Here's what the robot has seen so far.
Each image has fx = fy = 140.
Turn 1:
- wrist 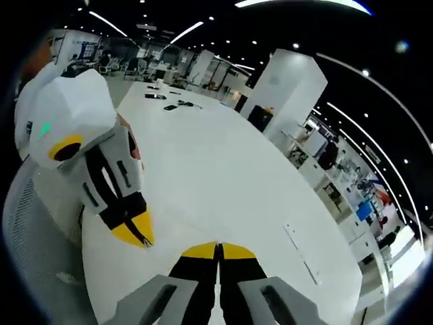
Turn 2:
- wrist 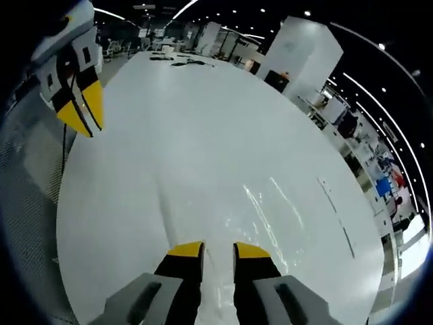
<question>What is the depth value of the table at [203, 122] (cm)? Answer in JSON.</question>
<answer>{"value_cm": 31.3}</answer>
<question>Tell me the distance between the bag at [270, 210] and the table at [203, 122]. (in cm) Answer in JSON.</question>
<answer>{"value_cm": 23.5}</answer>
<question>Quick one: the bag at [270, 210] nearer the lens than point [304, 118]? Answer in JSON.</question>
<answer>{"value": true}</answer>
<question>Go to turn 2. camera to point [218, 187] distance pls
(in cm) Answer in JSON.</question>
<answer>{"value_cm": 21.8}</answer>
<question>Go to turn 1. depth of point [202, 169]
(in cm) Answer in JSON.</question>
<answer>{"value_cm": 48.6}</answer>
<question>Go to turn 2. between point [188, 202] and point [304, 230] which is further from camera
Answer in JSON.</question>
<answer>{"value": "point [304, 230]"}</answer>
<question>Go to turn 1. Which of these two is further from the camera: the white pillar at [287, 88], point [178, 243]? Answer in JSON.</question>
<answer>{"value": "white pillar at [287, 88]"}</answer>
